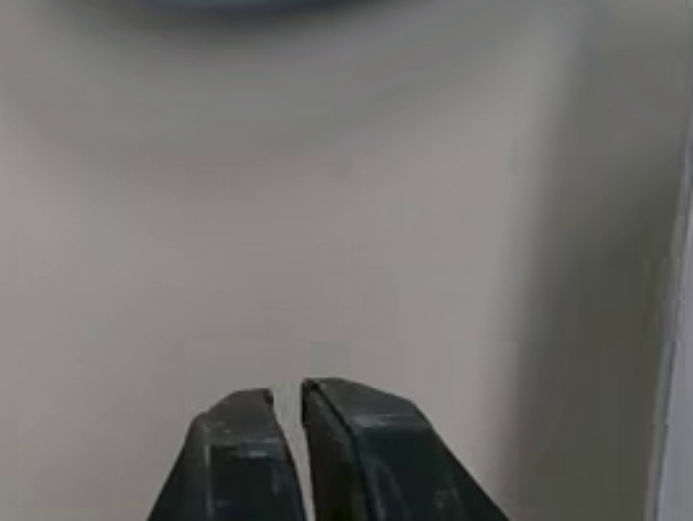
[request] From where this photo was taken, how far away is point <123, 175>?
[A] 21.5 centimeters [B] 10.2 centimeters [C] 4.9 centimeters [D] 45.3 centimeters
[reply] A
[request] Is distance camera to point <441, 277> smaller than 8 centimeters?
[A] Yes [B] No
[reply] B
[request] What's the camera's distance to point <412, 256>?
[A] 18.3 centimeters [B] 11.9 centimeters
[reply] A
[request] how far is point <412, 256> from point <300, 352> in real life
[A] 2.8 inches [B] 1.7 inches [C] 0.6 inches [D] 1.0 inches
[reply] D
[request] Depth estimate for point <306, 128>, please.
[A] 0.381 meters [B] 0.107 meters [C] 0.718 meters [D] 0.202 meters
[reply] D
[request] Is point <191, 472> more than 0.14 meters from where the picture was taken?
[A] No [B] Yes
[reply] A
